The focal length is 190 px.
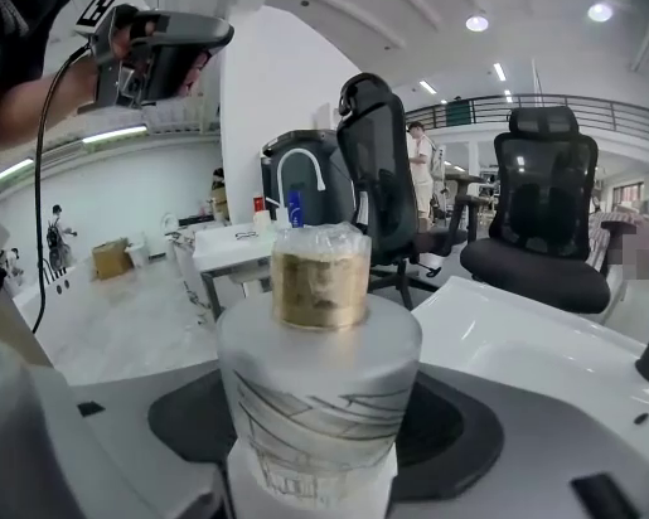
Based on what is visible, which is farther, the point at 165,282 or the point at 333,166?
the point at 165,282

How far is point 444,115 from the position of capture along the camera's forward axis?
4.42 m

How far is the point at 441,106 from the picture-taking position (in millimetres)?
4367

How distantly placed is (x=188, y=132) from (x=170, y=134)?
400mm

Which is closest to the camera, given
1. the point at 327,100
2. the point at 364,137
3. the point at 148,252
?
the point at 364,137

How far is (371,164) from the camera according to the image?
80.7cm

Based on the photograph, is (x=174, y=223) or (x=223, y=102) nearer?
(x=223, y=102)

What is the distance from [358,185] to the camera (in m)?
0.91

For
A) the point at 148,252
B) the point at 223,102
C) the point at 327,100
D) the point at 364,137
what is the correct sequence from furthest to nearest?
the point at 148,252, the point at 327,100, the point at 223,102, the point at 364,137

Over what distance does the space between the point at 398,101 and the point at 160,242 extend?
198.74 inches

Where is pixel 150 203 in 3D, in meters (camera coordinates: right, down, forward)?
(-3.833, -1.279, 3.242)

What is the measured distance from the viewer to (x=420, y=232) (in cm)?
77.3

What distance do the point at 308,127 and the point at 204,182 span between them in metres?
3.08

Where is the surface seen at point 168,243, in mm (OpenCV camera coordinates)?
(-3594, -390, 3639)

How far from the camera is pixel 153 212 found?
332.6 centimetres

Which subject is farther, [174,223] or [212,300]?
[174,223]

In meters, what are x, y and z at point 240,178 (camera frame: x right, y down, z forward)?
(-0.607, -0.593, 1.255)

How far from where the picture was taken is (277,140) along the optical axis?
105.3cm

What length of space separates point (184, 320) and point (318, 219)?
156.6 cm

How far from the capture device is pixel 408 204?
739 mm

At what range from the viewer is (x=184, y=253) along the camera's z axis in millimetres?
1264

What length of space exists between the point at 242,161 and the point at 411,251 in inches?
49.36

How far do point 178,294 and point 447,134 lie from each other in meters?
7.21
